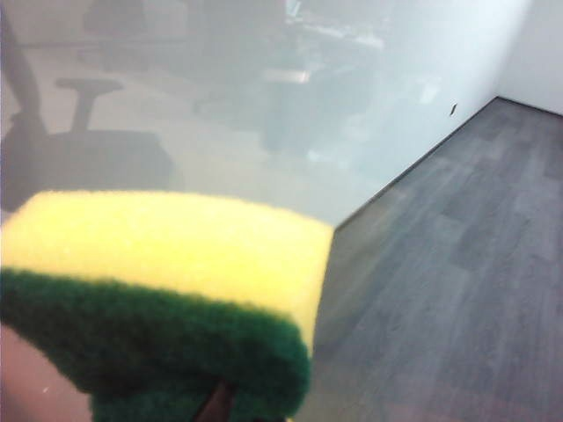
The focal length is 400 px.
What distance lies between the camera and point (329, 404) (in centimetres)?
123.8

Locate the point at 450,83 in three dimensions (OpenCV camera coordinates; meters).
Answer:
(1.085, -0.837, 2.655)

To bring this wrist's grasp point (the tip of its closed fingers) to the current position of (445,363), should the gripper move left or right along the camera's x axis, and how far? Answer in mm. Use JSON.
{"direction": "right", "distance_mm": 591}

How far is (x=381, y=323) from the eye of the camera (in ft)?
5.215

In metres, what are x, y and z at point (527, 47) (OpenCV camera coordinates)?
(2.760, -1.867, 4.595)

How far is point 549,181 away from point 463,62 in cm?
144.0

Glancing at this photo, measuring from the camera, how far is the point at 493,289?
1922 millimetres

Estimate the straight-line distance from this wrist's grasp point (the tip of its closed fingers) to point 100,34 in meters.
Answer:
0.540

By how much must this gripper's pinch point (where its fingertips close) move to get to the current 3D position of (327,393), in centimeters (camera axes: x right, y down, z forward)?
(13.9, 54.4, 117.6)

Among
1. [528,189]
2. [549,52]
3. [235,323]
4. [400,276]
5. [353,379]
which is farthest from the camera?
[549,52]

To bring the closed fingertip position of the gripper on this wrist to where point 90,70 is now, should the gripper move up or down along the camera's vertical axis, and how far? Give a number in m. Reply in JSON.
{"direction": "up", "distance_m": 0.218}

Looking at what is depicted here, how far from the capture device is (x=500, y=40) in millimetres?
3497

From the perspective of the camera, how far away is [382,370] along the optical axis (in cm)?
139.0

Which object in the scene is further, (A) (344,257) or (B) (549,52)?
(B) (549,52)

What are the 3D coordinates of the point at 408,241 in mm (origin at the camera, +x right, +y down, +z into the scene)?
(660, 171, 2166)

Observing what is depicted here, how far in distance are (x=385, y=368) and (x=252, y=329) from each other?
1.457 m

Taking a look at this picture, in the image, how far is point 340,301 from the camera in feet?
5.429

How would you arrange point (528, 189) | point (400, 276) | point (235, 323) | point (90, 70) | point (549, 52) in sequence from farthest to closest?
point (549, 52), point (528, 189), point (400, 276), point (90, 70), point (235, 323)

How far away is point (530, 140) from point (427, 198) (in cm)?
245.6

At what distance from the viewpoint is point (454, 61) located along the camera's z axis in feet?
7.903

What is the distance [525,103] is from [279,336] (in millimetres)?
5854

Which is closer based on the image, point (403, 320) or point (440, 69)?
point (403, 320)

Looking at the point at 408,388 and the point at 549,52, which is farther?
the point at 549,52

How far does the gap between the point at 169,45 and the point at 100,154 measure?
0.195 meters

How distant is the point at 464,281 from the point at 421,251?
25.7 centimetres

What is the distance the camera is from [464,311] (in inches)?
68.87

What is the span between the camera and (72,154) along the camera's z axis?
1.861 ft
